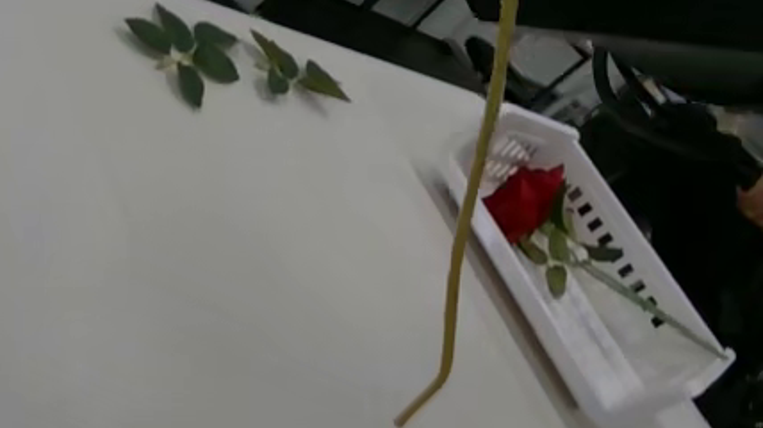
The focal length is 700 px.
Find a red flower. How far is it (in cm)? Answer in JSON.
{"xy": [523, 204], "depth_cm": 80.7}
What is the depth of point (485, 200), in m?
0.857
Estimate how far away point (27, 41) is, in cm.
48.0
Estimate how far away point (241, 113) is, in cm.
62.2
